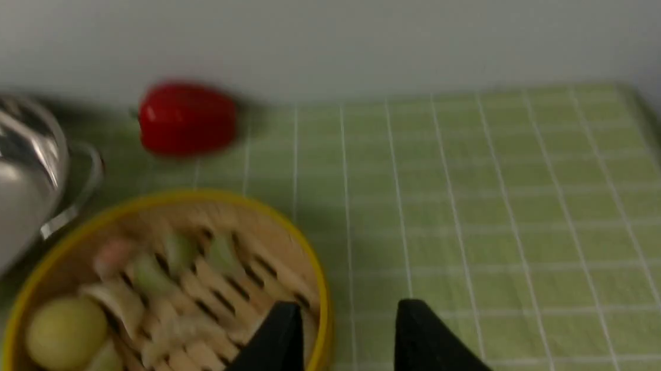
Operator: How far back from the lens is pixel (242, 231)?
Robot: It's roughly 16.8 inches from the lens.
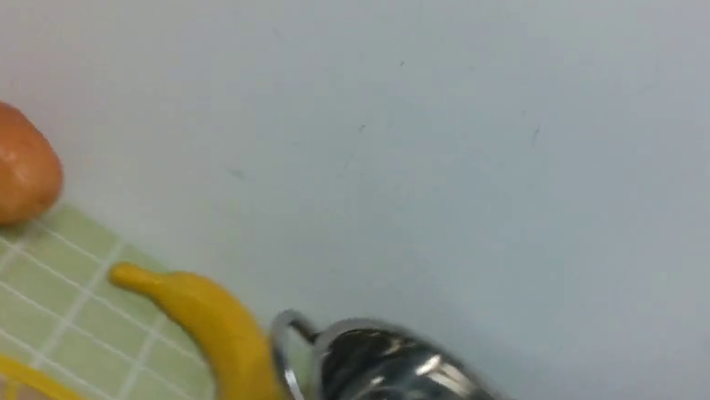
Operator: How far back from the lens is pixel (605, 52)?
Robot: It's roughly 20.2 inches from the lens.
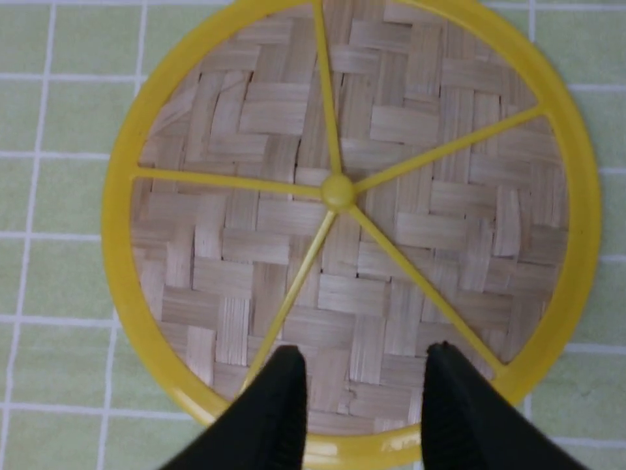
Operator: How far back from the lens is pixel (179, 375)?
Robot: It's roughly 10.0 inches from the lens.
